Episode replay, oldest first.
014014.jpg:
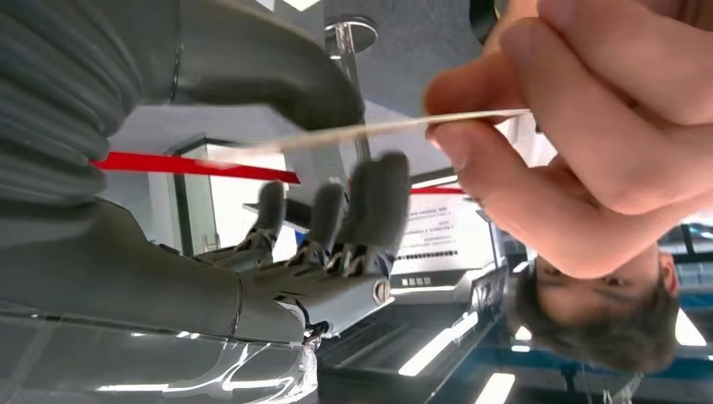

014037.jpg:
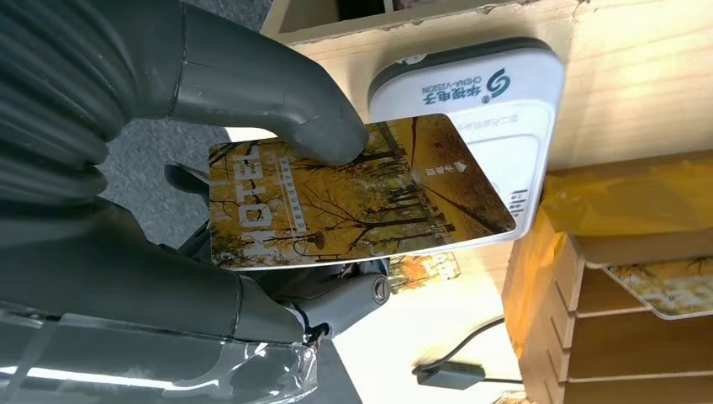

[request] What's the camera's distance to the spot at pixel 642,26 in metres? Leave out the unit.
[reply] 0.17
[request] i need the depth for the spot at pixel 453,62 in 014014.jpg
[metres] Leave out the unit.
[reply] 2.30
